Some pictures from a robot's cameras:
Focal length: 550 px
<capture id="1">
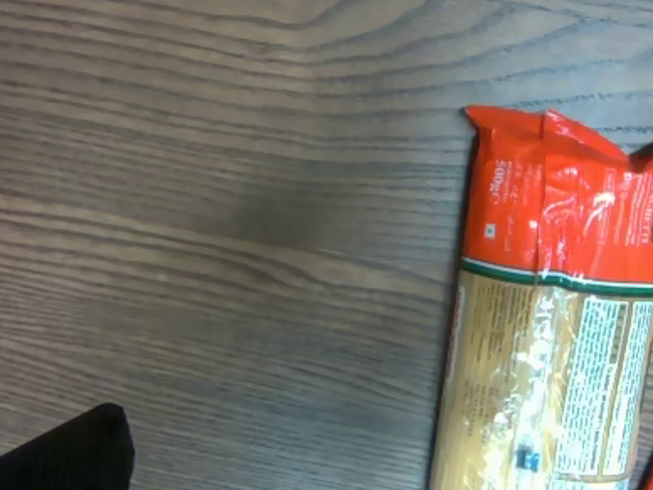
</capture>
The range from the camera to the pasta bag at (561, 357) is 8.0 in.
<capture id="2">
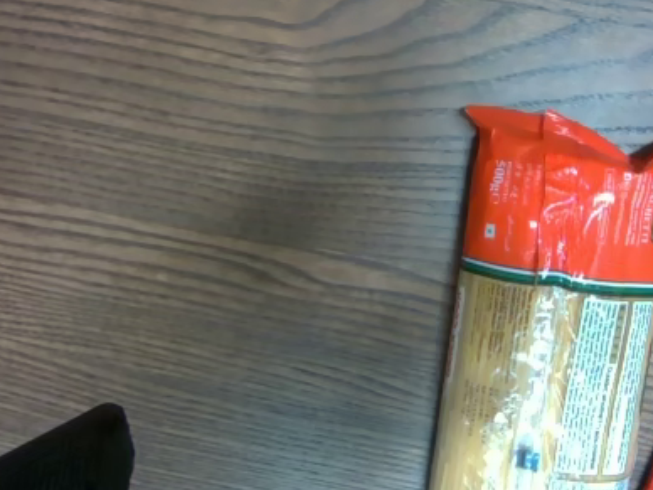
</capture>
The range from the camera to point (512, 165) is 8.1 in.
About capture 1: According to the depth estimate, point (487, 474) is 8.6 in from the camera.
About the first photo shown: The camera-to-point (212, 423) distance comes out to 10.7 in.
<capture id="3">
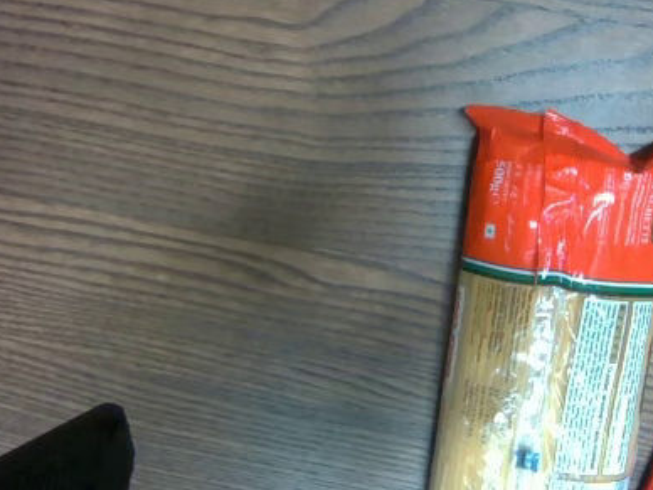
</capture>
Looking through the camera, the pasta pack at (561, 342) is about 7.9 in away.
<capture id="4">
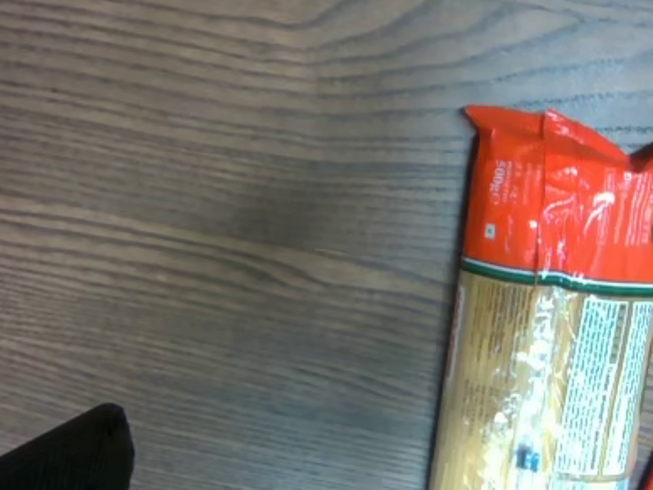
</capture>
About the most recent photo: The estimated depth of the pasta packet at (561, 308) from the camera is 7.8 in.
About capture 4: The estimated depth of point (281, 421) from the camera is 10.4 in.
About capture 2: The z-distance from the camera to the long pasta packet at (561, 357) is 8.0 in.
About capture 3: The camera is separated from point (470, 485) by 8.8 in.
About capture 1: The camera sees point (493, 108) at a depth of 9.0 in.
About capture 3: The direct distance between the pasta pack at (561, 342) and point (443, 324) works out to 2.3 in.
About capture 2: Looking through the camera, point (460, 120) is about 9.2 in away.
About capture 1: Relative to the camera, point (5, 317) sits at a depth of 11.2 in.
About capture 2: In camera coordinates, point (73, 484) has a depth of 3.5 in.
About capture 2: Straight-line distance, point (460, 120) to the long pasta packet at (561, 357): 4.3 in.
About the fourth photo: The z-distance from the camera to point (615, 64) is 8.6 in.
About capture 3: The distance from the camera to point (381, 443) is 10.1 in.
